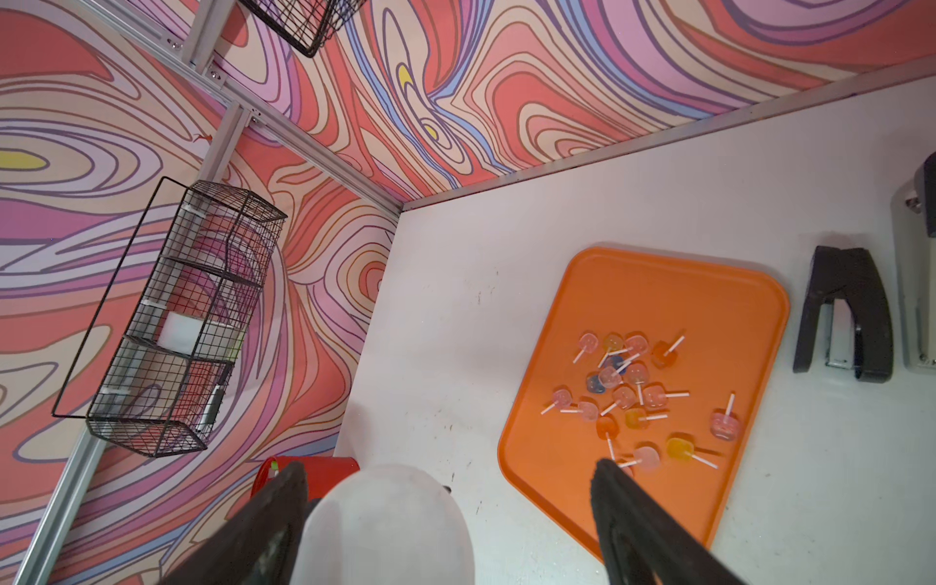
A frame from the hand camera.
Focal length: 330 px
| depth of the orange tray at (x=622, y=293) (m) | 0.405 |
| distance from fingertips to the black stapler at (x=830, y=285) (m) | 0.366 |
| distance camera to the pink lollipop at (x=560, y=397) (m) | 0.413 |
| the pink lollipop at (x=560, y=397) left-right offset from the gripper axis (m) | 0.134 right |
